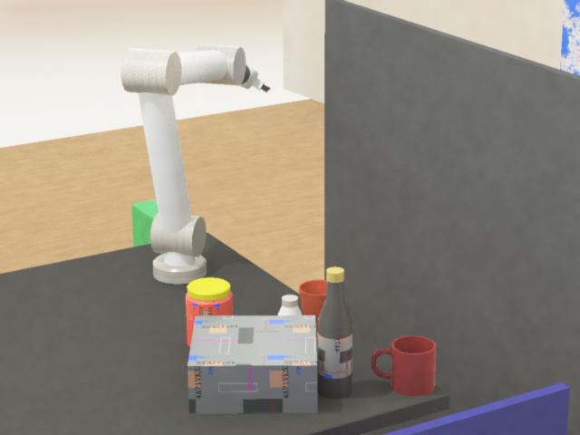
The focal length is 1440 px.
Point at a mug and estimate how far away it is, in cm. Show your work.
Location: (410, 365)
Edge pixels: (403, 336), (403, 394)
Apparent size = 394 - 336 = 58 px
True size: about 10.7 cm
Depth = focal length * true size / apparent size = 1440 * 10.7 / 58 = 265.7 cm
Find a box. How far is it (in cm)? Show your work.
Location: (253, 364)
Edge pixels: (188, 364), (316, 364)
Apparent size = 316 - 188 = 128 px
True size: about 21.8 cm
Depth = focal length * true size / apparent size = 1440 * 21.8 / 128 = 245.2 cm
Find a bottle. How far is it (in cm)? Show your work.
Location: (334, 340)
Edge pixels: (335, 267), (335, 398)
Apparent size = 398 - 267 = 131 px
True size: about 23.6 cm
Depth = focal length * true size / apparent size = 1440 * 23.6 / 131 = 259.4 cm
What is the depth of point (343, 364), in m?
2.50
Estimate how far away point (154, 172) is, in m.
2.92
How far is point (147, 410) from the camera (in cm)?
248.6
